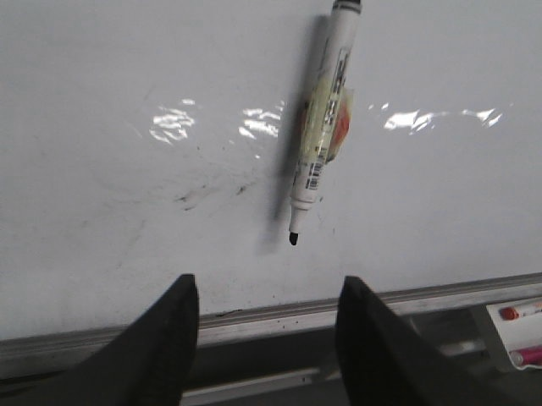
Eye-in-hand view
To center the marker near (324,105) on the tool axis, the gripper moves 29 mm to the right and 36 mm up.
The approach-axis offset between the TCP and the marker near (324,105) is 116 mm.
